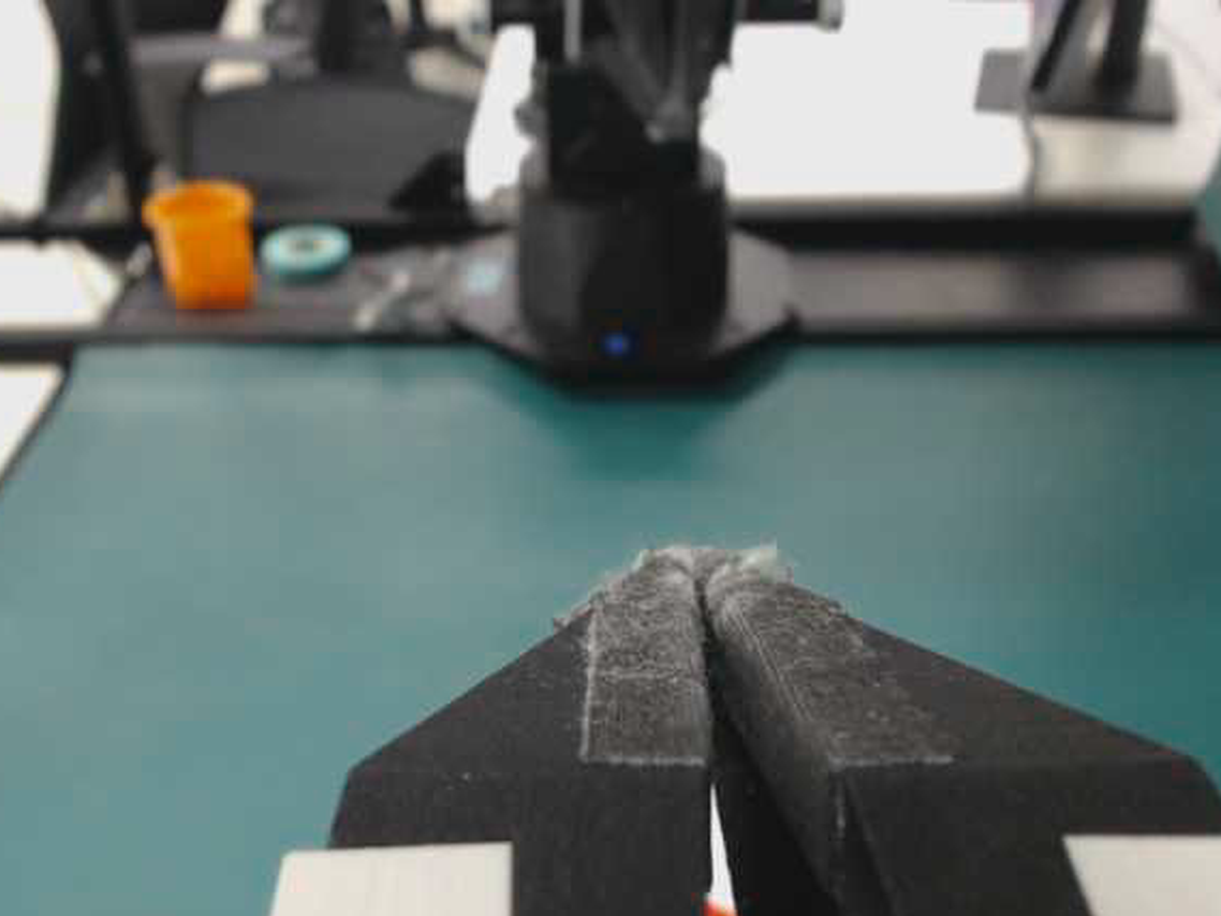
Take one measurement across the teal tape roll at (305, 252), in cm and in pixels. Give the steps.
True span ≈ 5.6 cm
Edges: (262, 253), (350, 253)
Span in pixels = 350 - 262 = 88 px
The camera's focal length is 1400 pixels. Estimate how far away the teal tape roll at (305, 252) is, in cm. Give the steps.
Distance = focal length * true span / span in pixels = 1400 * 5.6 / 88 = 89.1 cm
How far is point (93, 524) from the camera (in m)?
0.66
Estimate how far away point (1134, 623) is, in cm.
60.7
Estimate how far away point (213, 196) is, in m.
0.87
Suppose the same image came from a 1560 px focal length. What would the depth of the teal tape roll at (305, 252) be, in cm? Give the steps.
Distance = focal length * true span / span in pixels = 1560 * 5.6 / 88 = 99.3 cm
